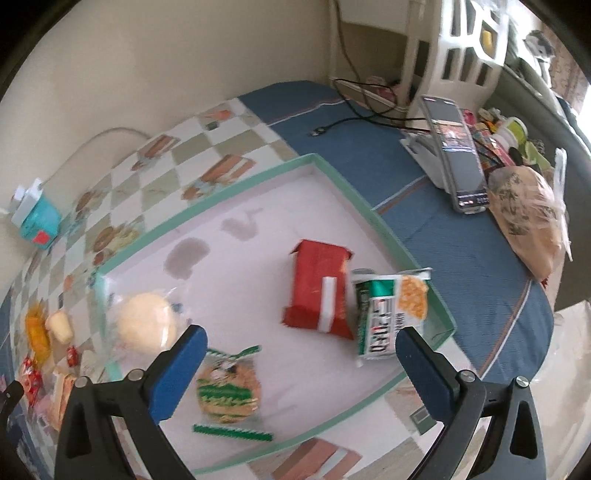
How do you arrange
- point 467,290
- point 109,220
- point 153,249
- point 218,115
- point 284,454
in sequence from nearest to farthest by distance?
point 284,454, point 467,290, point 153,249, point 109,220, point 218,115

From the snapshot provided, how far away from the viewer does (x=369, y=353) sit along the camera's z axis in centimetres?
15.1

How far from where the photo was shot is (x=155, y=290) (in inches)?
7.97

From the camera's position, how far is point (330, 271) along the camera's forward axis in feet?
0.58

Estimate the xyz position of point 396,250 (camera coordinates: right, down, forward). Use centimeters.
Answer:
(8.6, -0.9, 19.0)

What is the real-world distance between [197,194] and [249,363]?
20.7cm

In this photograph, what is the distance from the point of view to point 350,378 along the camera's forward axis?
0.540 feet

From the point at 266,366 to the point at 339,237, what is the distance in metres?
0.14

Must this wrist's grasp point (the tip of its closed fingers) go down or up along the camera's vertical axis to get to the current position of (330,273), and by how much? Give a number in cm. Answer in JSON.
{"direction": "up", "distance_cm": 2.6}

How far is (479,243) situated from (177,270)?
13.66 inches

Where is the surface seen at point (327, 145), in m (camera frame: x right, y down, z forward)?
(0.038, -0.159, 0.285)

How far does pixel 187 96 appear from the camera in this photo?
12.67 inches

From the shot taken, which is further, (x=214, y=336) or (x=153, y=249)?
(x=153, y=249)

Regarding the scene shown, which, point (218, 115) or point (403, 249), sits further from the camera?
point (218, 115)

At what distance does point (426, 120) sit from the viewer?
0.21m

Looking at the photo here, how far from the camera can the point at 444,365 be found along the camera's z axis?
2.65 inches

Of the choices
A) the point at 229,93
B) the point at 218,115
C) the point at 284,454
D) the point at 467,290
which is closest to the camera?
the point at 284,454

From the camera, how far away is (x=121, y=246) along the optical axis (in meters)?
0.23

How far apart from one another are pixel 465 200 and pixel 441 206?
3.3cm

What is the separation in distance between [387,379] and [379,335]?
4.9 centimetres

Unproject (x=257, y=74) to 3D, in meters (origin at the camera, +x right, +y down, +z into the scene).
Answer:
(-0.090, -0.399, 0.360)

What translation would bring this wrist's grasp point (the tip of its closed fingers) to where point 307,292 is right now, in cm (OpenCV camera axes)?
(0.5, -1.2, 3.8)

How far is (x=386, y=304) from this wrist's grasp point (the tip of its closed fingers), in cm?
6.6

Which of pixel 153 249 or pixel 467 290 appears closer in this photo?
pixel 467 290

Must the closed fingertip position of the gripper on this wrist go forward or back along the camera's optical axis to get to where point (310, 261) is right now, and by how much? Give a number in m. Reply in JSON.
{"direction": "forward", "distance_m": 0.049}

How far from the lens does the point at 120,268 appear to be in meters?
0.20

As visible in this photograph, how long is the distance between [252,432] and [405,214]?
0.26 m
